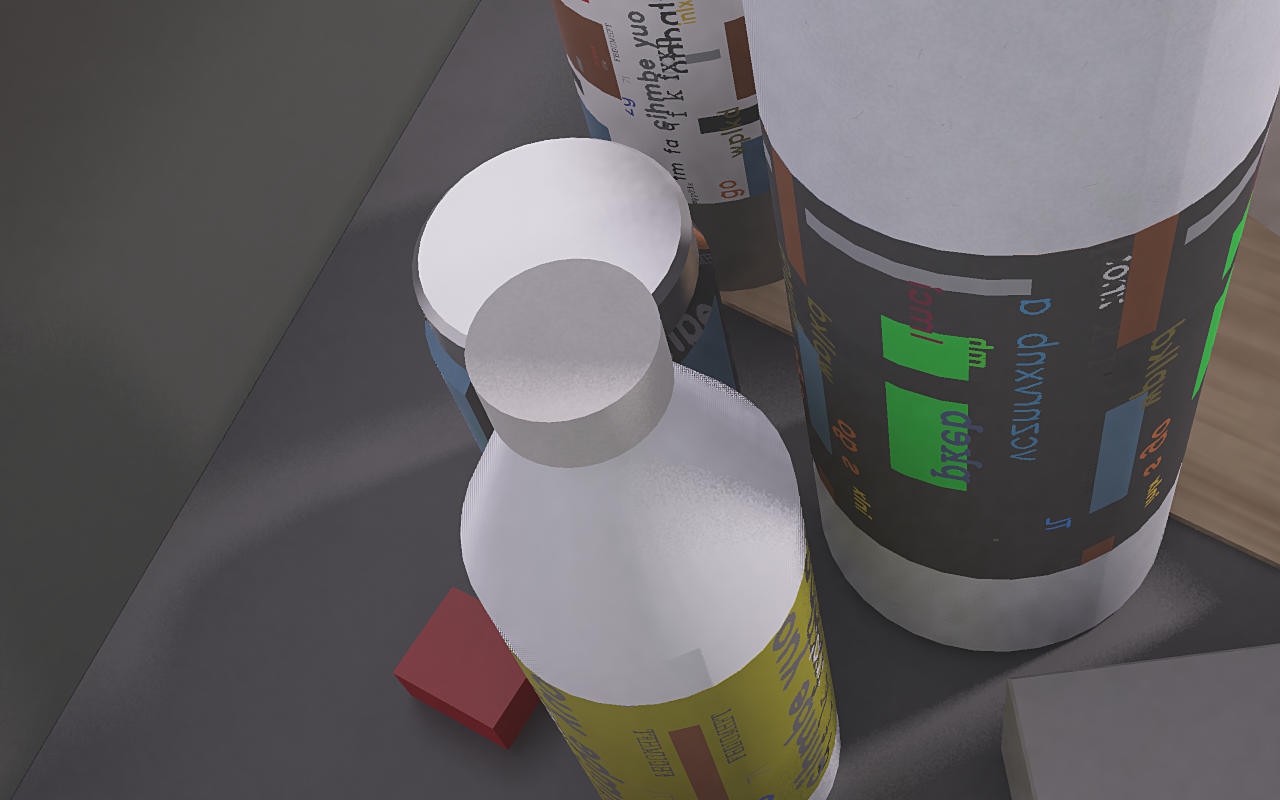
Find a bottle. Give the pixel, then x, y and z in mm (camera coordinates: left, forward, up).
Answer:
[644,549], at (-1, 230, -24)

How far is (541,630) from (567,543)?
2.1 centimetres

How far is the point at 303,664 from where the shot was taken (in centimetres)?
38.9

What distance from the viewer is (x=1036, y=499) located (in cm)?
29.1

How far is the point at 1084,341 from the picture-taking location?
9.72 inches

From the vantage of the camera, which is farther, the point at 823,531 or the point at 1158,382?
the point at 823,531

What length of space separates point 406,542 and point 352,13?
277 mm

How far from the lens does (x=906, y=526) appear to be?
0.314m

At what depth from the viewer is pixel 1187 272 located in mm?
243

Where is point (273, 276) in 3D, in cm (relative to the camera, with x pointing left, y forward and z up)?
(14.7, 57.8, 4.9)

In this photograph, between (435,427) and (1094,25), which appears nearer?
(1094,25)

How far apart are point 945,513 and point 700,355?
63 mm

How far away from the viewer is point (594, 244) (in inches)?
12.10

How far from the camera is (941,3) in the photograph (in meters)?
0.188

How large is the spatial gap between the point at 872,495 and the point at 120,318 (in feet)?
0.985

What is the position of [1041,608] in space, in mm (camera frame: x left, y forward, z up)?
(-93, 334, -48)

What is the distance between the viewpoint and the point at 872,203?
0.230 meters

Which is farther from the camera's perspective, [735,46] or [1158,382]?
[735,46]
